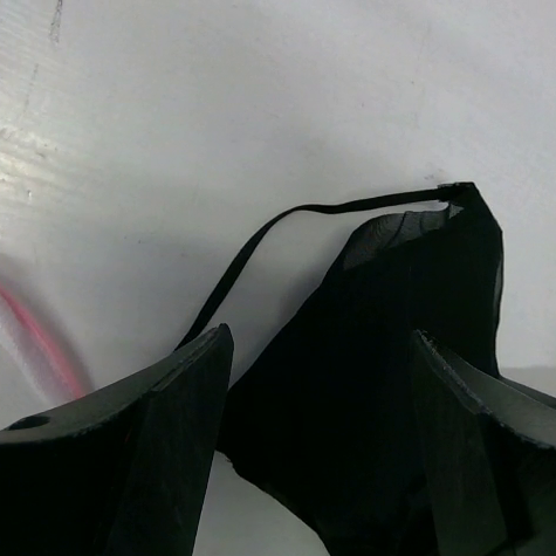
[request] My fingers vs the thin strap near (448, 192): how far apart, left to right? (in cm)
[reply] 6.2 cm to the right
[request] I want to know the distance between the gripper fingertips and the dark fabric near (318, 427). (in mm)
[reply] 67 mm
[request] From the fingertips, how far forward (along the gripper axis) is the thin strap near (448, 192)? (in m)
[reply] 0.105 m
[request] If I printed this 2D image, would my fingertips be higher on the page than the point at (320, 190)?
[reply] no
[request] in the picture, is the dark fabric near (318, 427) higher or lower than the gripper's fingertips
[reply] lower
